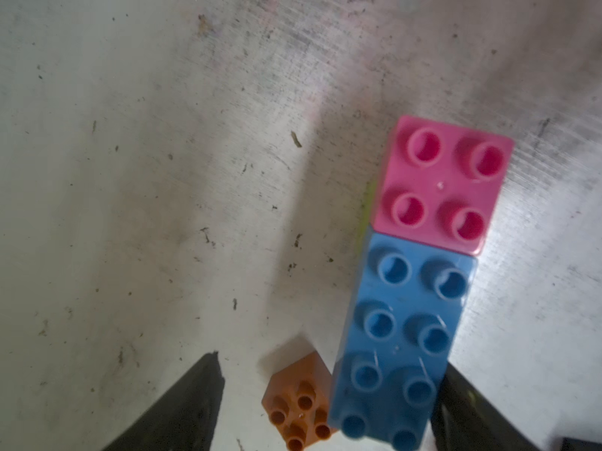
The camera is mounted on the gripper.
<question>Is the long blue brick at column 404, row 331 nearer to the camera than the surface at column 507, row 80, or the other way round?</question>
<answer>long blue brick at column 404, row 331</answer>
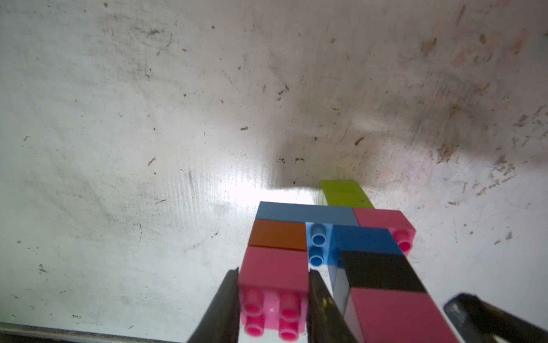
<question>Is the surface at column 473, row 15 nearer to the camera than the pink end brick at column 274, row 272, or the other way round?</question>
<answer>pink end brick at column 274, row 272</answer>
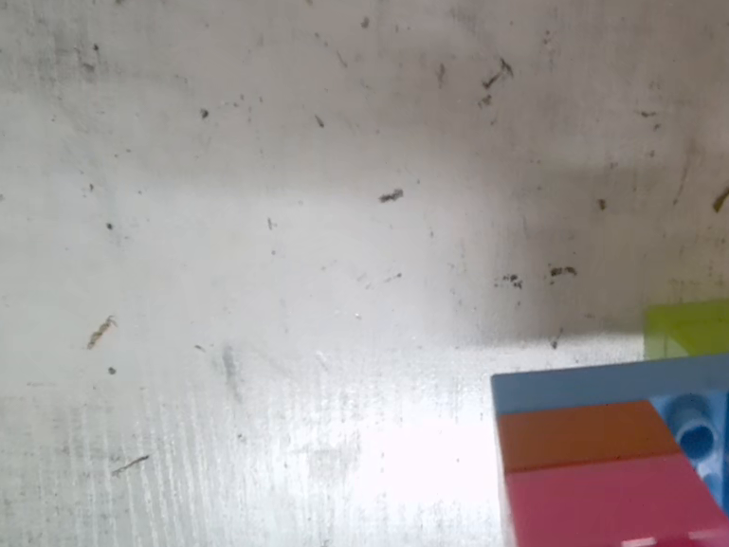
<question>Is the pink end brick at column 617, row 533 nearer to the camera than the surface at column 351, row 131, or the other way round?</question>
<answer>pink end brick at column 617, row 533</answer>
